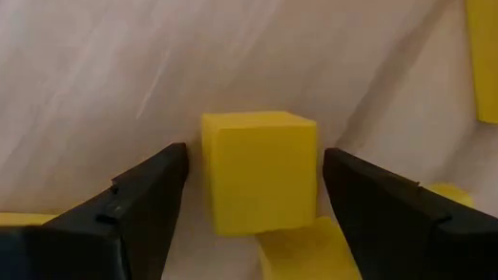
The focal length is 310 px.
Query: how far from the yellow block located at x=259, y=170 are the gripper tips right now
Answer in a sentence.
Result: The yellow block located at x=259, y=170 sits 2.9 cm from the gripper's fingertips.
